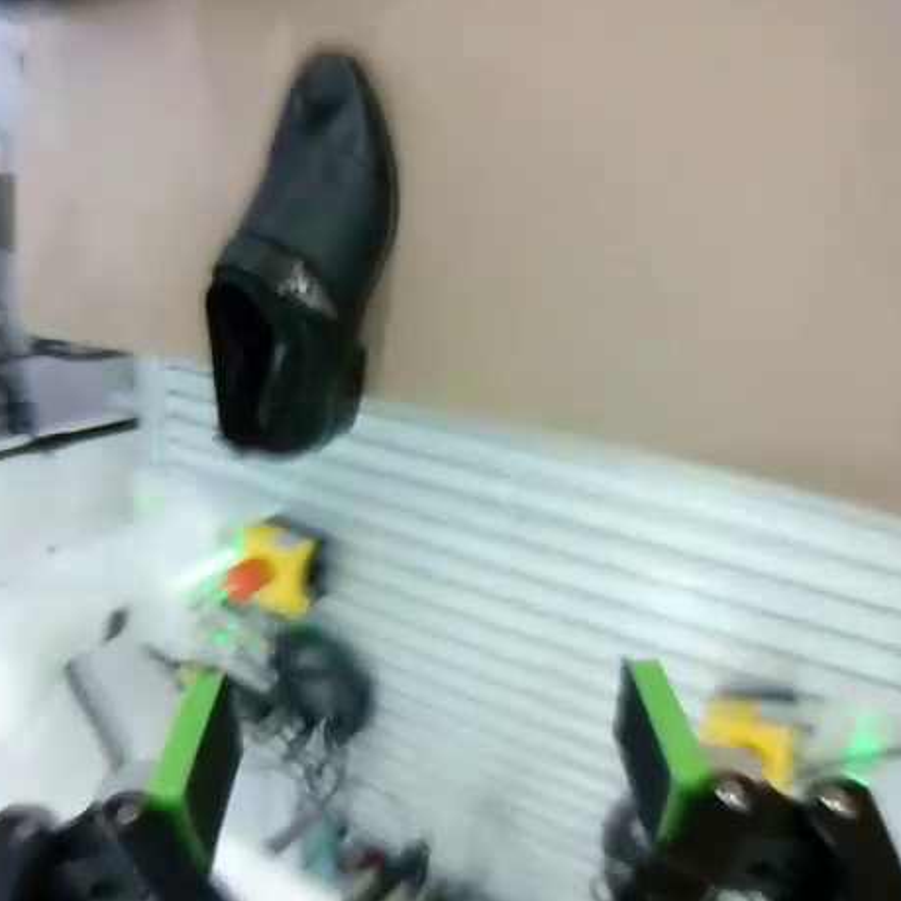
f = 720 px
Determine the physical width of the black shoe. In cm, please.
9.7 centimetres
